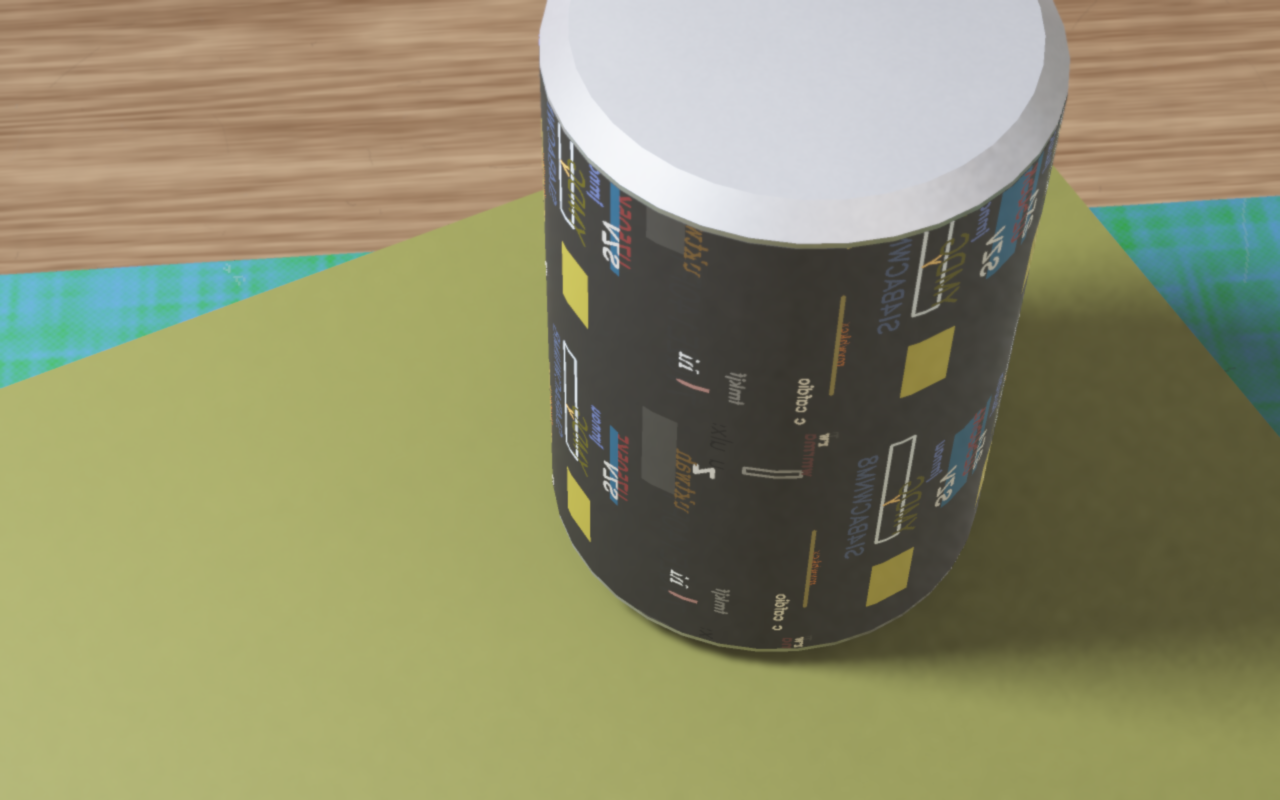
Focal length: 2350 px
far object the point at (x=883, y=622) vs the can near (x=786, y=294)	point at (x=883, y=622)
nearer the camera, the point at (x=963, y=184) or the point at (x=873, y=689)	point at (x=963, y=184)
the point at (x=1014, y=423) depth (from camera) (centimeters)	42.1
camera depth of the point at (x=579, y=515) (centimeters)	38.8
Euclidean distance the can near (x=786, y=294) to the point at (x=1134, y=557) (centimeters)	11.8
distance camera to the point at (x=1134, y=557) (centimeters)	40.4
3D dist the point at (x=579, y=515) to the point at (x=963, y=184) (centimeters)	10.6
